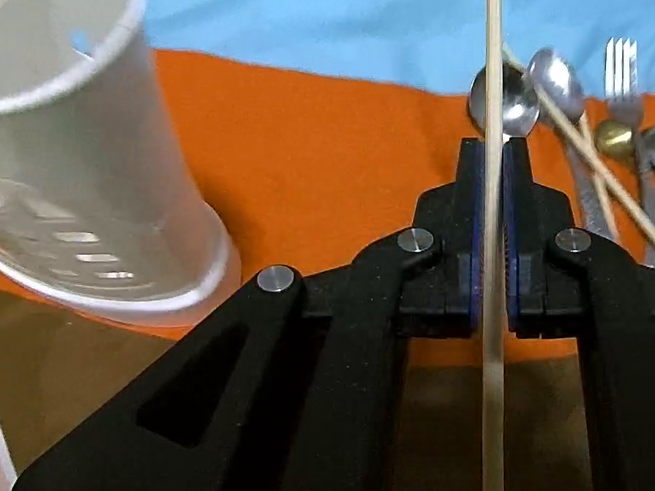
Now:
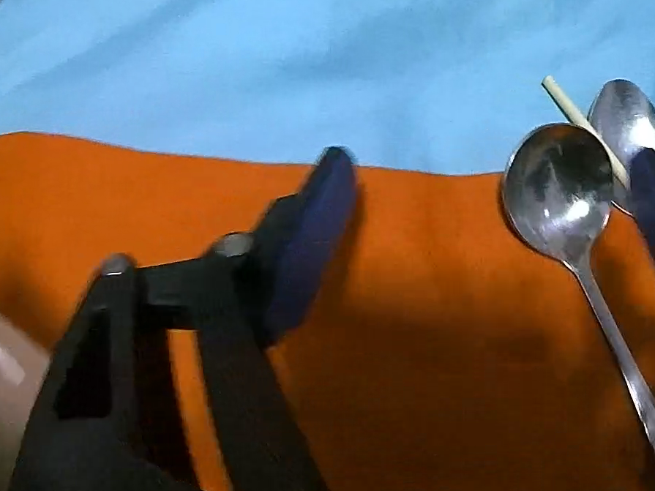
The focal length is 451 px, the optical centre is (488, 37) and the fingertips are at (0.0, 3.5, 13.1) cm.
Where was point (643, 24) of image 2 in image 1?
[574, 18]
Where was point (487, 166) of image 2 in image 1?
[460, 90]
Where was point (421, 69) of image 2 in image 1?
[422, 33]
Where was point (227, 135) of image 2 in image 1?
[300, 58]
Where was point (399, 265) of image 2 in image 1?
[406, 134]
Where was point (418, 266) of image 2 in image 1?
[417, 135]
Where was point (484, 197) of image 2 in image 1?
[459, 106]
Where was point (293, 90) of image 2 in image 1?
[342, 38]
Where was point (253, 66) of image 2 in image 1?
[316, 23]
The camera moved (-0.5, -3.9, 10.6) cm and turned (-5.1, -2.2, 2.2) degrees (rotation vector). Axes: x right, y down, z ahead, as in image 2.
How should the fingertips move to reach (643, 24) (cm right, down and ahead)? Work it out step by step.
Same point in image 1: (574, 18)
Lens distortion: too large to triangulate
Estimated depth ≈ 21.7 cm
Right of the camera ≈ 7.8 cm
Down from the camera ≈ -0.6 cm
From the fingertips = (right, down, depth) - fingertips = (7.8, -0.6, 21.7) - (0.0, 3.5, 13.1) = (7.8, -4.1, 8.6) cm
Between the fingers? no
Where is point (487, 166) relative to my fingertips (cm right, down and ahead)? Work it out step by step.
Same point in image 1: (460, 90)
Lens distortion: small
Without the rotation = (460, 90) rotated by (5.1, 2.2, -2.2) degrees = (479, 50)
Shift in y = 50 - 166 = -116 px
Pixels from centre = 50 - 37 = 13 px
Depth = (focal length · move down - pixels from centre · move ahead) / shift = (451 · (-3.9) - 13 · 10.6) / (-116) = (-1758.9 - 137.8) / (-116) = -1896.7 / (-116) = 16.4 cm
Right of the camera = (x - centre x) · depth / focal length = (487 - 488) · 16.4 / 451 = 0.0 cm
Down from the camera = (y - centre y) · depth / focal length = (166 - 37) · 16.4 / 451 = 4.7 cm
From the fingertips = (right, down, depth) - fingertips = (0.0, 4.7, 16.4) - (0.0, 3.5, 13.1) = (0.0, 1.2, 3.3) cm
Between the fingers? no
